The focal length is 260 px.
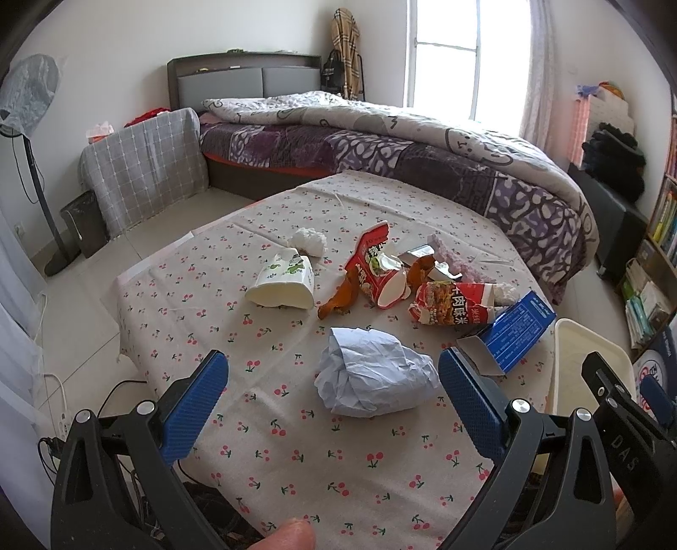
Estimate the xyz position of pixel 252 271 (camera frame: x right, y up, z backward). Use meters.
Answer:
(-0.119, 0.013, -0.370)

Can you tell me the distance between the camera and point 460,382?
0.08 meters

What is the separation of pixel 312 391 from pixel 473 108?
276.6 centimetres

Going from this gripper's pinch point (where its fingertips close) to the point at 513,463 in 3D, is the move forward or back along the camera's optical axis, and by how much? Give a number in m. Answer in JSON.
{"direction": "back", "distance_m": 0.091}

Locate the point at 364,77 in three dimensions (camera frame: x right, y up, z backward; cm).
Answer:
(34.5, 225.3, -222.2)

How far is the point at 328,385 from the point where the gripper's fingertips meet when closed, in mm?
86

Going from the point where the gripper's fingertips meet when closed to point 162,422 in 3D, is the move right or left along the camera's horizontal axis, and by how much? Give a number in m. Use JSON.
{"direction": "left", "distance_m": 0.052}

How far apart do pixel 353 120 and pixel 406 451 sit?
0.91 m

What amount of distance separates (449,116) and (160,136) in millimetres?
2508

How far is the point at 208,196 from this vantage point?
1.25m

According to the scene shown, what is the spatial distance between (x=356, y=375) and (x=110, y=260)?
1.23 m

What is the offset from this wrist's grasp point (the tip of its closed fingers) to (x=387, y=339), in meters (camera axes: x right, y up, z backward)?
(0.046, -0.016, -0.086)

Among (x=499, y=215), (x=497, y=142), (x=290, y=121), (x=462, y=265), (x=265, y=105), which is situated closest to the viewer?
(x=462, y=265)

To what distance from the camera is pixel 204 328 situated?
29.1 cm

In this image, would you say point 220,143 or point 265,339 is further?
point 220,143

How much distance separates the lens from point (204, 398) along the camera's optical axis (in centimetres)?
8.2

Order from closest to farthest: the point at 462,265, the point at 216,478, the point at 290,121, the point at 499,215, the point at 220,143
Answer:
the point at 216,478
the point at 462,265
the point at 499,215
the point at 290,121
the point at 220,143

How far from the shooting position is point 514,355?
22.1 cm

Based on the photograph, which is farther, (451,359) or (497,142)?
(497,142)

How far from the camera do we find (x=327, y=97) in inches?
67.33

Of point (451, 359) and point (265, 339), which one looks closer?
point (451, 359)

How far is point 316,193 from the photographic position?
564mm

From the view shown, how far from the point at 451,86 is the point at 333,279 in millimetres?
2694

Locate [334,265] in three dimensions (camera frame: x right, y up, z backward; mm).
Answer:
(2, 24, -385)

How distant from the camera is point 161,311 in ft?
1.01

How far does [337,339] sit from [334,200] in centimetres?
38.8

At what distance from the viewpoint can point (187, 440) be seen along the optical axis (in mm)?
65
